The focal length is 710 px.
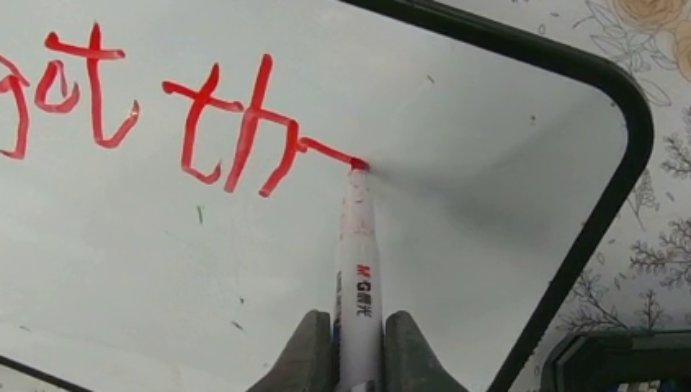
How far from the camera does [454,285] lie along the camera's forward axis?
0.659 ft

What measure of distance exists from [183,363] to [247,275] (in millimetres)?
63

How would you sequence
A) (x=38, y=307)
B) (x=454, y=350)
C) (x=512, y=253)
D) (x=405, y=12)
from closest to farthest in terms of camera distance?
(x=405, y=12) < (x=512, y=253) < (x=454, y=350) < (x=38, y=307)

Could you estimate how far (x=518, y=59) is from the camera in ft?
0.52

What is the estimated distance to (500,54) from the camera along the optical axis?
15.8 cm

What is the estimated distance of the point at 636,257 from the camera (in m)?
0.33

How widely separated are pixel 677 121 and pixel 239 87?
9.43 inches

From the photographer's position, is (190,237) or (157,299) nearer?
(190,237)

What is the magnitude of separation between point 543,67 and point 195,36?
0.09 metres

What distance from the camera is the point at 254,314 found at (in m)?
0.24

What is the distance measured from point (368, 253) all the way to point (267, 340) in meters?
0.10

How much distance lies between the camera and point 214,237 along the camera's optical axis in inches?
8.66

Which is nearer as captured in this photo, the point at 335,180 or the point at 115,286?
the point at 335,180

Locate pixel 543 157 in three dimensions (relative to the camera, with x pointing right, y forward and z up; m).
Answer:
(0.047, 0.168, 0.009)

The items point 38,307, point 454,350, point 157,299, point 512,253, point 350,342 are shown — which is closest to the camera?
point 350,342

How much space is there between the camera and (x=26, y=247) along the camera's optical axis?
0.25 meters

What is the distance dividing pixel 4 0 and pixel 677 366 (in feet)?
0.86

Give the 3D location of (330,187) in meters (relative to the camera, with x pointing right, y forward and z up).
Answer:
(-0.004, 0.194, 0.002)

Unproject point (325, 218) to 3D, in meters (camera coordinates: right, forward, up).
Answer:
(-0.005, 0.202, -0.006)

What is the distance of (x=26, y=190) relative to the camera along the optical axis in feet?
0.76

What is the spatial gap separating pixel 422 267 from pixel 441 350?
3.5 cm

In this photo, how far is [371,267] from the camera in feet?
0.50

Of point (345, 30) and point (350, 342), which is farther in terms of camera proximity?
point (345, 30)
